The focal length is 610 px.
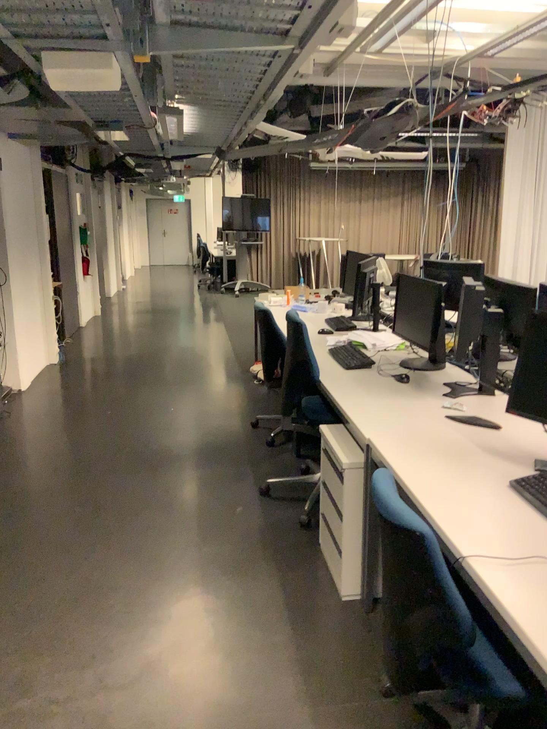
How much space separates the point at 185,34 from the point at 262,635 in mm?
2159

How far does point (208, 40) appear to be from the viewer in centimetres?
210

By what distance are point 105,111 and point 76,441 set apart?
7.10ft

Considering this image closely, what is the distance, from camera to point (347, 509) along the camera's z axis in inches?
95.6

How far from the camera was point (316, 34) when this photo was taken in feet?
6.66

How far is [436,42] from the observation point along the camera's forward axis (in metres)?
3.17

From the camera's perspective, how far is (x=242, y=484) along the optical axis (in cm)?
354

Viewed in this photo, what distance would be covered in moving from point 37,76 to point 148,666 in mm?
2156

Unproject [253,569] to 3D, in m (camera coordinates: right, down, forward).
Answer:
(-0.08, 0.95, 2.69)

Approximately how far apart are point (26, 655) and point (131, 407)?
9.42 ft

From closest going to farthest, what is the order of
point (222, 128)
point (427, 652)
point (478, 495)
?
point (427, 652), point (478, 495), point (222, 128)

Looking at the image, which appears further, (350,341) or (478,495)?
(350,341)

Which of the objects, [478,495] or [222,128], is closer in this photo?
[478,495]

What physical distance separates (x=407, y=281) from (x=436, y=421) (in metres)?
1.08

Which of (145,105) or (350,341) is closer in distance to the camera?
(145,105)

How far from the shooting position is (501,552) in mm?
1492

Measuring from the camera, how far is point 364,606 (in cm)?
245

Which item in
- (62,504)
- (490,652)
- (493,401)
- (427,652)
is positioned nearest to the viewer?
(490,652)

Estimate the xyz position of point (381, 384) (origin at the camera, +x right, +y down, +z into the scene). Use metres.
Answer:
(0.53, 0.14, 2.94)

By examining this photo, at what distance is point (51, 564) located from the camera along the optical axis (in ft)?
8.91

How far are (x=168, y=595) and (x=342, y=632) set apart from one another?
0.73 metres

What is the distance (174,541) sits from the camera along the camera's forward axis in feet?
9.55

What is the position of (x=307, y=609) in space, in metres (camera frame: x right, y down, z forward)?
(0.14, 1.01, 2.43)
